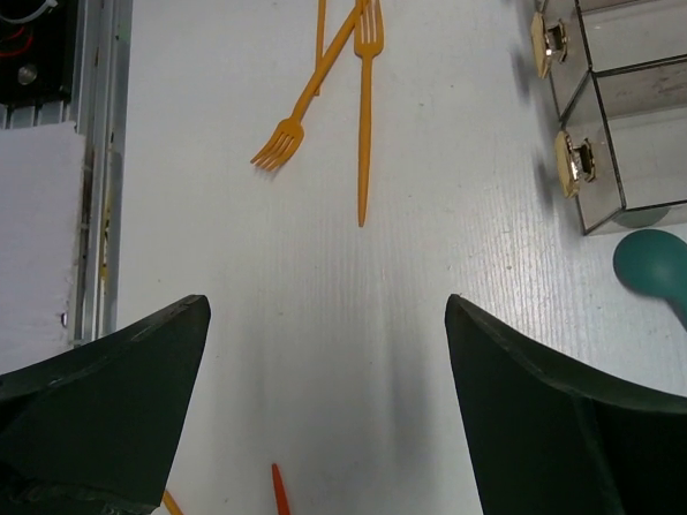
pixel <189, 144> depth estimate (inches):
14.3
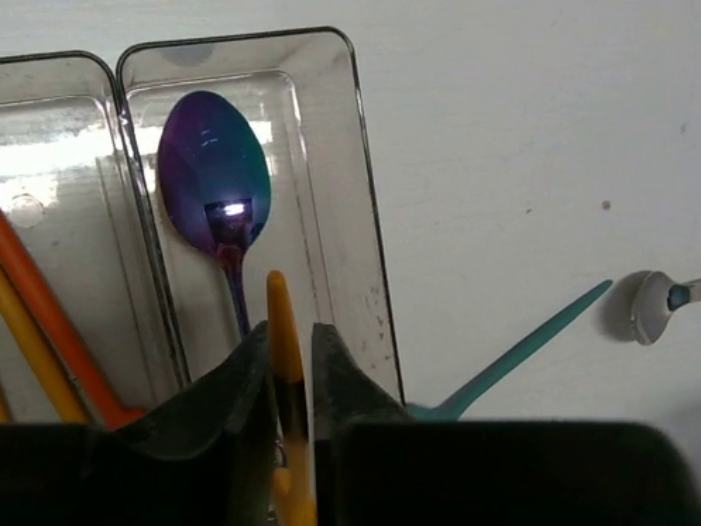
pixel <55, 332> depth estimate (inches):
8.1
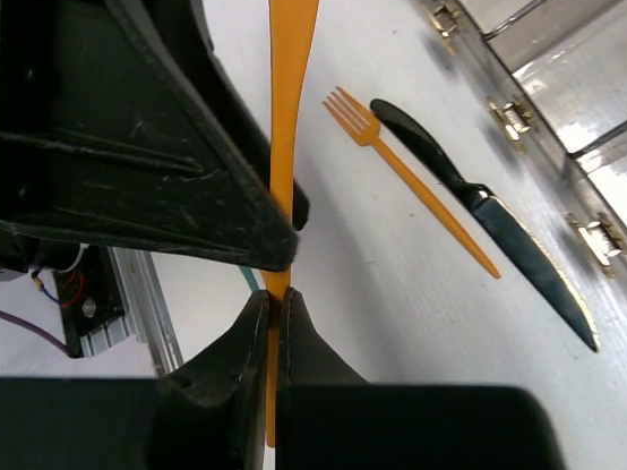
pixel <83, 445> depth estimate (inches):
1.2
